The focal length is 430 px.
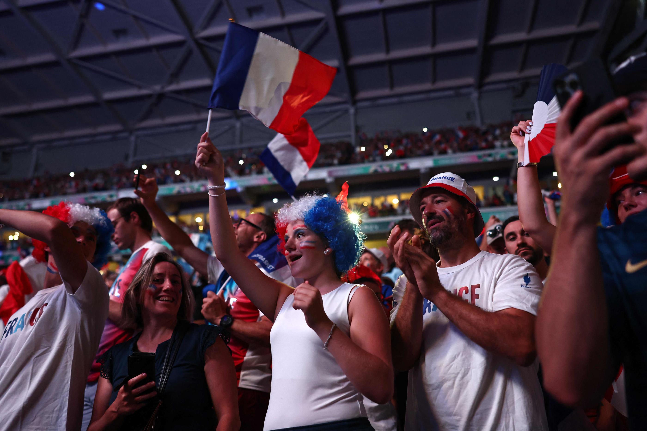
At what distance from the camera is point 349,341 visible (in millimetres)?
1504

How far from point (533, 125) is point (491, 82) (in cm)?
1910

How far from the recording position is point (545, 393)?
2.29 meters

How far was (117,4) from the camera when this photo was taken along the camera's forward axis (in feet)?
55.2

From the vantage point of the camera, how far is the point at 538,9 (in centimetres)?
1606

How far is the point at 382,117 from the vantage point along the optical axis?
20.4 m

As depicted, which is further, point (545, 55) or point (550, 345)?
point (545, 55)

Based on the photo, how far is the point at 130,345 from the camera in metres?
2.24

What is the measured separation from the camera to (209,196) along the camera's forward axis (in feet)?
6.67

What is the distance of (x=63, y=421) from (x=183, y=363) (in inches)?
24.4

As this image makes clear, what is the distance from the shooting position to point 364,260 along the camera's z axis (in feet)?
14.0

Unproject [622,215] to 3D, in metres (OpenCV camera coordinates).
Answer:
(1.12, 0.00, 1.62)

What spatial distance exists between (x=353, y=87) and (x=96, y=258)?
18.3 meters

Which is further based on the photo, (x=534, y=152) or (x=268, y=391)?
(x=268, y=391)

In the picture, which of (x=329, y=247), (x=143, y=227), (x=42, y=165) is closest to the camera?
(x=329, y=247)

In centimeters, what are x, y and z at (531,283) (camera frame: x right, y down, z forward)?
(82, 27, 172)

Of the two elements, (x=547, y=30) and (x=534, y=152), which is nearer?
(x=534, y=152)

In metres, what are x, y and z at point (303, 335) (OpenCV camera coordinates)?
(-0.08, 0.46, 1.67)

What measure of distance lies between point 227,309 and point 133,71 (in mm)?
19720

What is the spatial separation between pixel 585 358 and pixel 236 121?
2196cm

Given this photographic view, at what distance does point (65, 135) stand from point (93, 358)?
23.7 m

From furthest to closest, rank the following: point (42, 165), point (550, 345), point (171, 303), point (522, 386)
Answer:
point (42, 165) > point (171, 303) > point (522, 386) > point (550, 345)

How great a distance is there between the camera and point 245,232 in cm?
334
